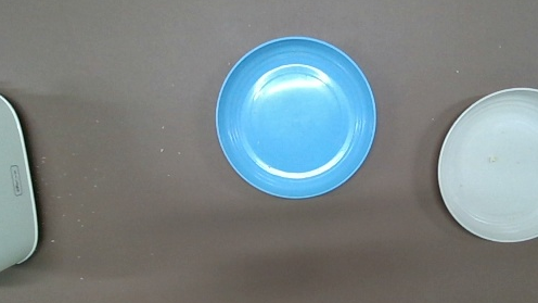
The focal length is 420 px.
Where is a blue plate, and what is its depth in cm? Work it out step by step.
Pixel: (296, 104)
Endpoints: (296, 37), (296, 198)
Size in pixels = 198 − 37 = 161 px
Physical size ≈ 20.0 cm
Depth = focal length × physical size ÷ size in pixels = 420 × 20.0 ÷ 161 = 52.2 cm
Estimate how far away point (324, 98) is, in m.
0.535
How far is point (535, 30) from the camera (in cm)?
53.1
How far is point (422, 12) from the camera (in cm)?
52.8
